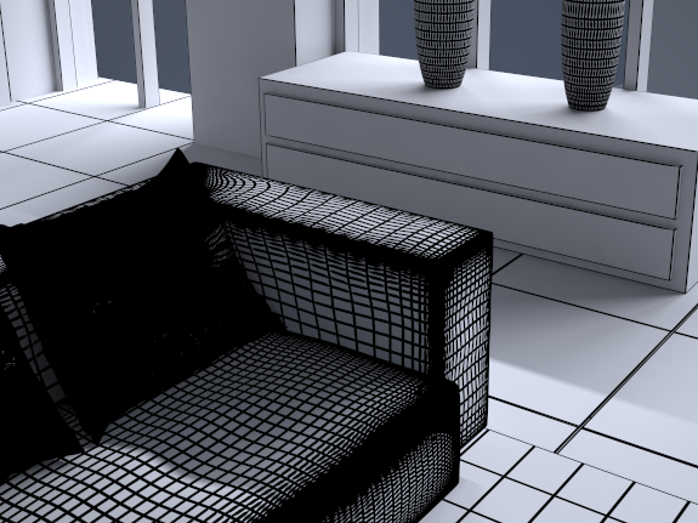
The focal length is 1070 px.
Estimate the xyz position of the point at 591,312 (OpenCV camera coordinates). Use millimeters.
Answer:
(707, 146, 3148)

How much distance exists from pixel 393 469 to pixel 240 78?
9.13 feet

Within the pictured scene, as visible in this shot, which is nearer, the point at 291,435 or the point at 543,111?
the point at 291,435

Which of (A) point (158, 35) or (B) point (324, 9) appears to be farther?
(A) point (158, 35)

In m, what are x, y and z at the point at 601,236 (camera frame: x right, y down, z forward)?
(0.78, -0.08, 3.33)

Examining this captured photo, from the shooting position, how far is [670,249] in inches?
126

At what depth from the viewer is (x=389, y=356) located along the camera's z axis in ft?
7.38

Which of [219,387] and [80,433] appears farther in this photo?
[219,387]

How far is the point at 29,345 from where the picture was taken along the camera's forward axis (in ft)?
6.87

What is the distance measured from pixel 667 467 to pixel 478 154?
53.8 inches

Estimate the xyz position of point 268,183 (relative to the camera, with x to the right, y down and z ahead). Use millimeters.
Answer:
(-193, -187, 2564)

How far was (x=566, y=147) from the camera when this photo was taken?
3301mm

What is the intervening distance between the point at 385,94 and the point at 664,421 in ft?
5.30

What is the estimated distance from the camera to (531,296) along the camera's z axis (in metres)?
3.25

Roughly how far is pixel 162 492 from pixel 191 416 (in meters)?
0.24

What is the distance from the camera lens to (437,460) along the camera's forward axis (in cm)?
212

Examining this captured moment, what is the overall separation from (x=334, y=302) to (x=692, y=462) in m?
0.89

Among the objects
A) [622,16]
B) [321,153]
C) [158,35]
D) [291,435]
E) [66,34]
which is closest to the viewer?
[291,435]

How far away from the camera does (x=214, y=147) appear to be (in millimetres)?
4701

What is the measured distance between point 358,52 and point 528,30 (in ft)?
35.5

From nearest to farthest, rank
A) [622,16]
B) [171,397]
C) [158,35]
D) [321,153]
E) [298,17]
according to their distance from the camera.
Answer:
1. [171,397]
2. [622,16]
3. [321,153]
4. [298,17]
5. [158,35]

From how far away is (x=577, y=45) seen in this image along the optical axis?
3385mm

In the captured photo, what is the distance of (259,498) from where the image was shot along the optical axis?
1.82 metres
